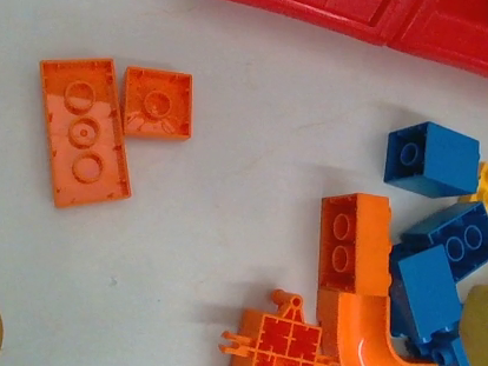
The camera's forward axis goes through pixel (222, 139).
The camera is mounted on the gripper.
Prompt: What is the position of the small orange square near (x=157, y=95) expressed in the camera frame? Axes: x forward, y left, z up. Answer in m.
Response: (0.221, 0.031, 0.021)

